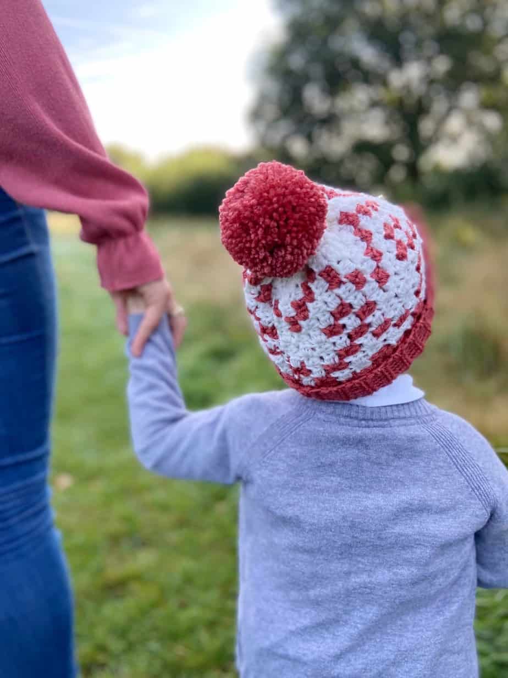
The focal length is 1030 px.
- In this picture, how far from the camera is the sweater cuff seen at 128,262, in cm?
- 121.2 cm.
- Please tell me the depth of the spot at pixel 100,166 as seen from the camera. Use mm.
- 1168 mm.
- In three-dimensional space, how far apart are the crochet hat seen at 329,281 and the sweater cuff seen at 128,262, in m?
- 0.315 m.
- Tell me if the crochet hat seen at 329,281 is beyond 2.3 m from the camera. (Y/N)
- N.
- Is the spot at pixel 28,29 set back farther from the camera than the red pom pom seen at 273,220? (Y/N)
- Y.
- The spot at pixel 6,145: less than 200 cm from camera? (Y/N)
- Y.
